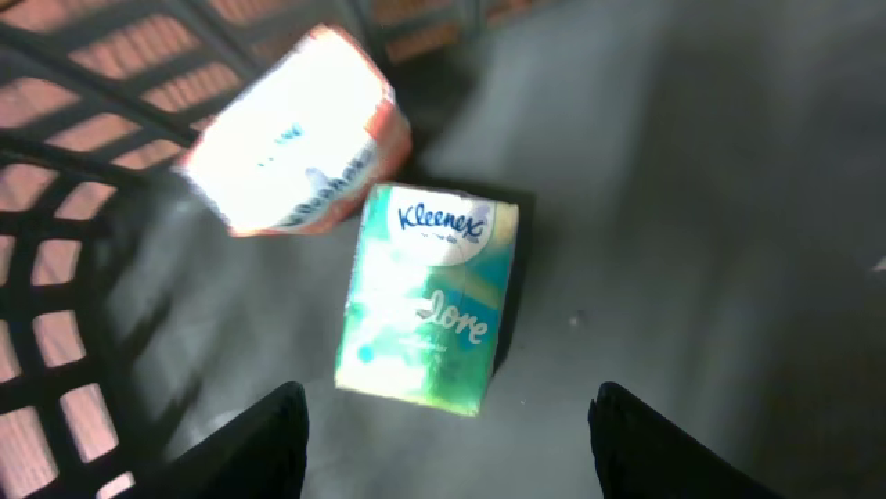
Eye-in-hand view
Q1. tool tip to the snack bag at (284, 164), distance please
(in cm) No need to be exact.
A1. About 7 cm

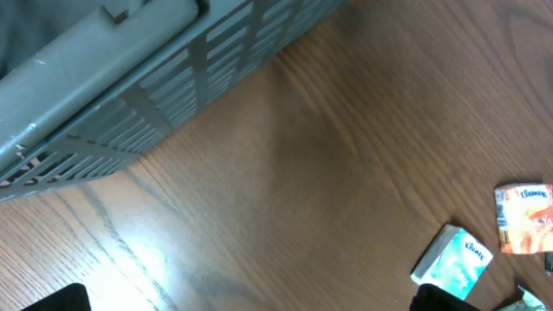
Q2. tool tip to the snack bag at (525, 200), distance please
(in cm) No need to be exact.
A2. About 39 cm

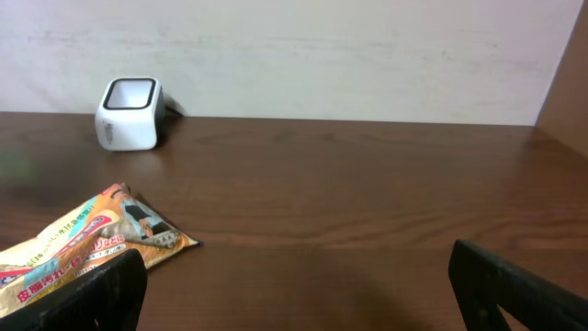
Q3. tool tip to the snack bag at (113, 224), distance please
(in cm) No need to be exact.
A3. About 25 cm

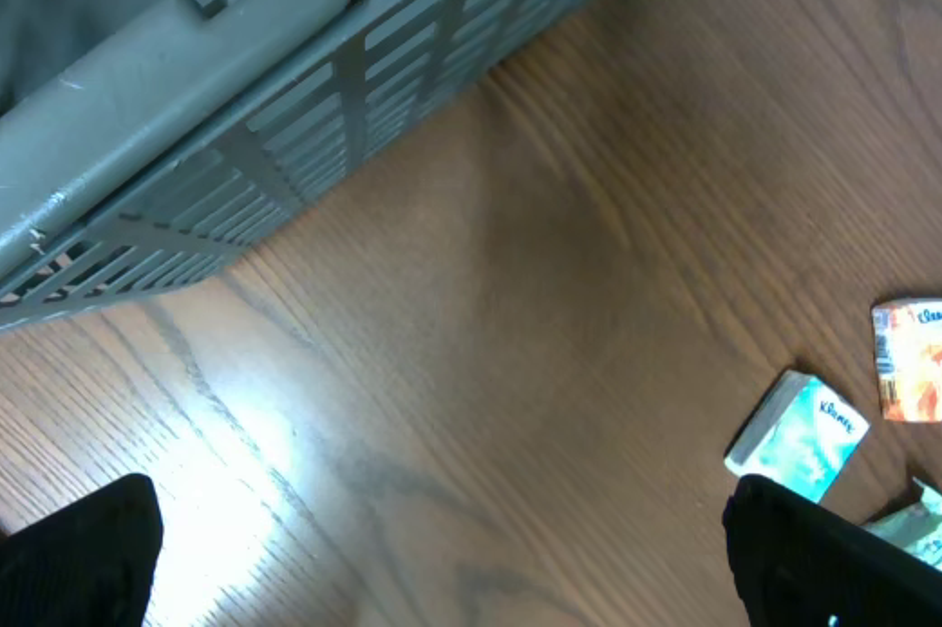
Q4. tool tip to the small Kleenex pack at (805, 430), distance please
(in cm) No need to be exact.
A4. About 34 cm

